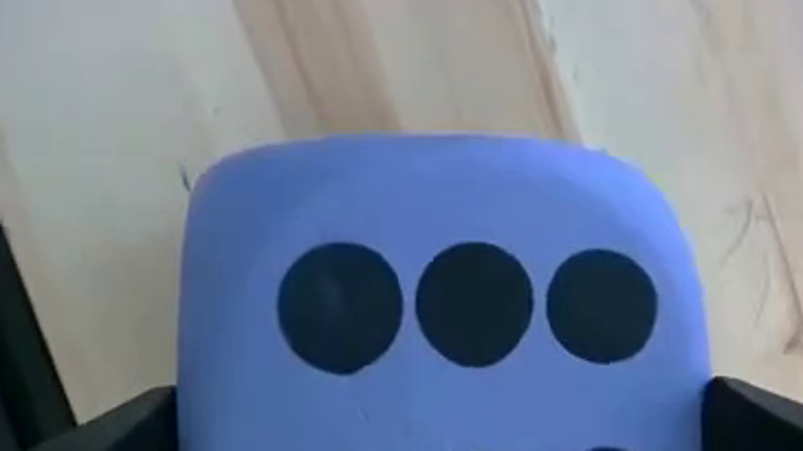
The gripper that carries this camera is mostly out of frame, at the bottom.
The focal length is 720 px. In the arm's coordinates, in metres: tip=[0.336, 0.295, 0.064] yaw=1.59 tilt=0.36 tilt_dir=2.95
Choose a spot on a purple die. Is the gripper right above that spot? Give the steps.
Purple die: pixel (443, 394)
Where the gripper would land: (463, 424)
Error right in the image ≈ -0.004 m
Error up in the image ≈ 0.006 m
Image right, in the arm's axes = (cos(yaw), sin(yaw)) = (cos(1.59), sin(1.59)) = (-0.019, 1.000)
Image up, in the arm's axes = (-sin(yaw), cos(yaw)) = (-1.000, -0.019)
Move = error right × image right + error up × image up = -0.004 × (-0.019, 1.000) + 0.006 × (-1.000, -0.019) = (-0.006, -0.004) m
New position = tip + move = (0.336, 0.295) + (-0.006, -0.004) = (0.330, 0.291) m
Length of the move = √((-0.006)² + (-0.004)²) = 0.007 m
Lined up (within 0.02 m)? 0.007 < 0.02, so yes
